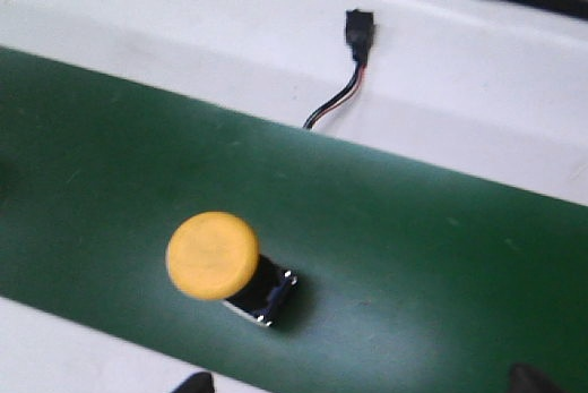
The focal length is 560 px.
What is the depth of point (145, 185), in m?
0.32
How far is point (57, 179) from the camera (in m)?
0.32
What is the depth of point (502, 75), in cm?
39.7
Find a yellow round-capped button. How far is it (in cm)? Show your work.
Location: (212, 254)
Endpoints: (166, 255), (258, 255)
Size in the image = 258 - 166 = 92 px
True size ≈ 3.6 cm
Depth = focal length · true size / size in the image = 560 · 3.6 / 92 = 21.9 cm
